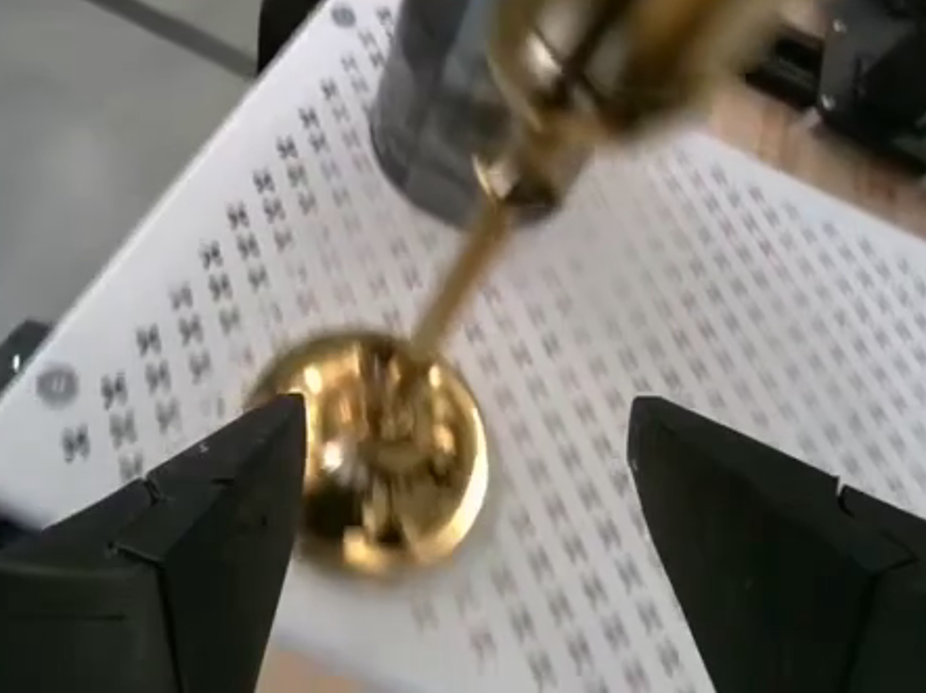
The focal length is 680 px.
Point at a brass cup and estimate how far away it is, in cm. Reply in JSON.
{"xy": [399, 465], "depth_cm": 17.1}
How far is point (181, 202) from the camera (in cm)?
20.3
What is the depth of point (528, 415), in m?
0.20
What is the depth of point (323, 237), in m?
0.21
